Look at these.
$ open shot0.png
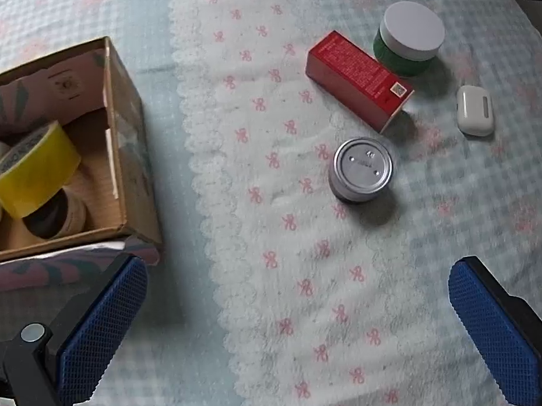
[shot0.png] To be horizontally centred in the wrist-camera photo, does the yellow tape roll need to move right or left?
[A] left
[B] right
B
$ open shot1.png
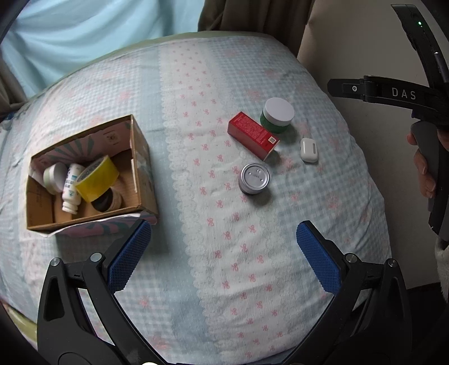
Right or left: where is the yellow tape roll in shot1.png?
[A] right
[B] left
B
